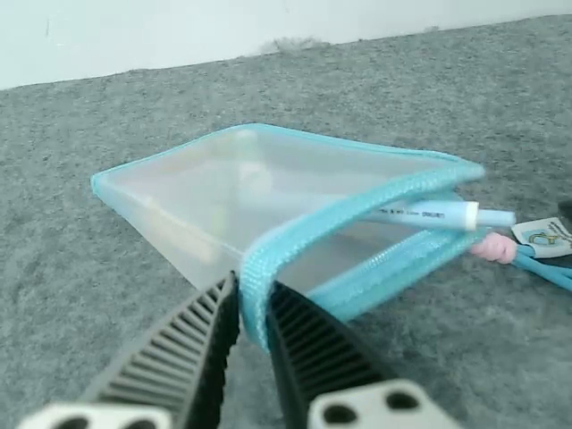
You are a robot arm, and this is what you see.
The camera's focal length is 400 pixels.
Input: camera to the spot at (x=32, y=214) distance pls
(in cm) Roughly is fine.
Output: 29
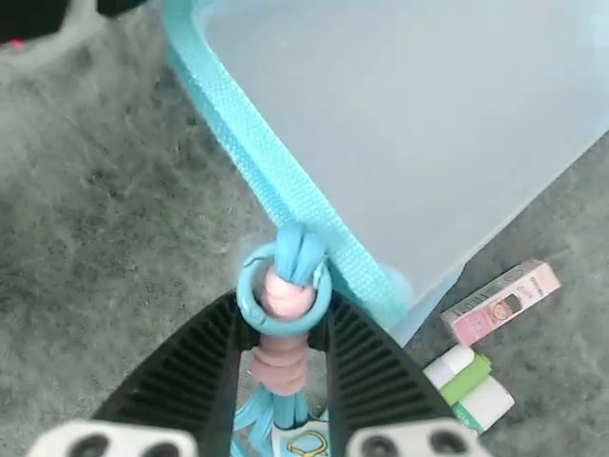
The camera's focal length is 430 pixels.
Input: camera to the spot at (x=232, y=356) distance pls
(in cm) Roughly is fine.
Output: 10
